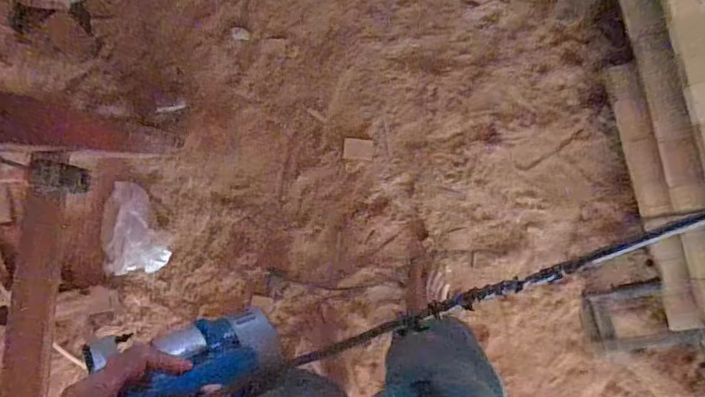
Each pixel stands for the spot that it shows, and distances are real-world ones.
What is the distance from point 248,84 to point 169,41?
8.00 inches

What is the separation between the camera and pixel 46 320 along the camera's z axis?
0.833 metres

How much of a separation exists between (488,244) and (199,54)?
83.5 centimetres

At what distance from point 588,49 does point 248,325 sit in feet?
3.786

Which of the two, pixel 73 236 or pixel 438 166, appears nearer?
pixel 73 236

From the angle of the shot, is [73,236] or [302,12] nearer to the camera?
[73,236]

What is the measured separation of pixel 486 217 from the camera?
125.3cm

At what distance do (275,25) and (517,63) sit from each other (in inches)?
24.02

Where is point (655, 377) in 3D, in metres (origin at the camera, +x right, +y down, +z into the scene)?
(0.750, 0.444, 1.251)

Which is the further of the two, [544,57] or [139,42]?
[544,57]

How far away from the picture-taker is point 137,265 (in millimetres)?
1125

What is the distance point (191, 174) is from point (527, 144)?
0.827 meters

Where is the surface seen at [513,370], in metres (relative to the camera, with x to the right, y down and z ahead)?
(0.396, 0.425, 1.245)

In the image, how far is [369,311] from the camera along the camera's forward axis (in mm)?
1233

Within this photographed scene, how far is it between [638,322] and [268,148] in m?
1.002

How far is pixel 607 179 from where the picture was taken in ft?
4.229

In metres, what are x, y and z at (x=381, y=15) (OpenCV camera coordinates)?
(0.070, -0.447, 1.234)

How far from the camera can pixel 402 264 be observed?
1.235m

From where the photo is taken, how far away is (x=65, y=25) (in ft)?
3.654

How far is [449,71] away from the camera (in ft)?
4.086

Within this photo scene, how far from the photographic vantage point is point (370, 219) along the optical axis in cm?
124.0
